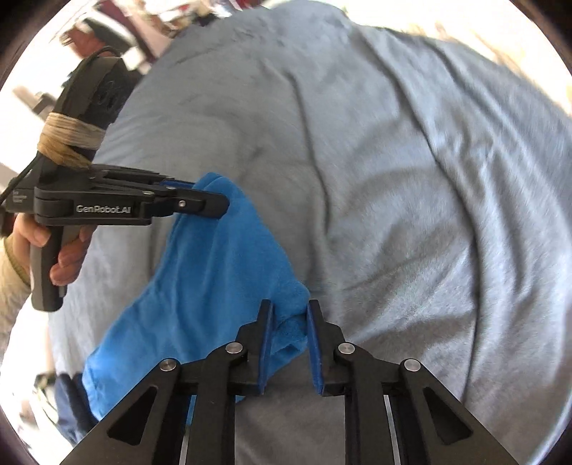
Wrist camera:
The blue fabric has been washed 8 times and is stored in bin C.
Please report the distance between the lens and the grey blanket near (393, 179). about 15.9 centimetres
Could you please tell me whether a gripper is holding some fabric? Yes, a black gripper is pinching a piece of fabric.
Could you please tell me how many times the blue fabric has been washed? 8 times
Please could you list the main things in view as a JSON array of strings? ["blue fabric", "grey cloth", "black handheld gripper", "hand", "black gripper fingers", "dark fabric at the lower left"]
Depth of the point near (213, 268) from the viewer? about 14.2 centimetres
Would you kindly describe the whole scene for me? A piece of blue fabric lies on a wrinkled grey cloth, with one part of it lifted by a black gripper on the left. A hand is holding that gripper, and the black fingers of another gripper reach in from the bottom edge. The surroundings near the top and left edges are bright and blurry.
